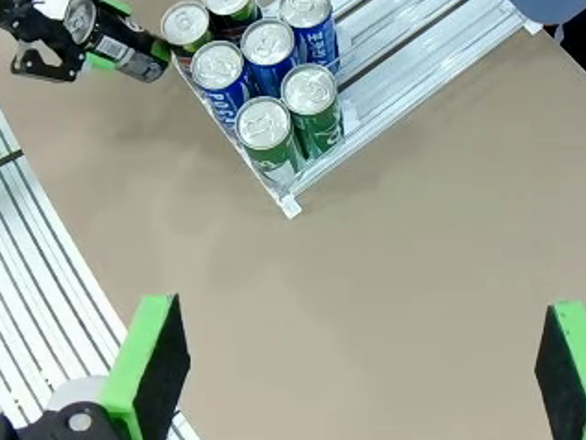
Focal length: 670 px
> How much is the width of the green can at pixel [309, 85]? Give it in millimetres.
Maybe 44 millimetres.
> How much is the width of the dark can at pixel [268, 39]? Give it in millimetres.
Maybe 46 millimetres.
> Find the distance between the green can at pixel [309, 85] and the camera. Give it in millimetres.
612 millimetres.
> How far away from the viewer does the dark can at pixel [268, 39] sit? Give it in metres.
Roughly 0.633 metres from the viewpoint.
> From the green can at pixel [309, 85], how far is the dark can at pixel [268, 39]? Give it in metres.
I'd say 0.065 metres.
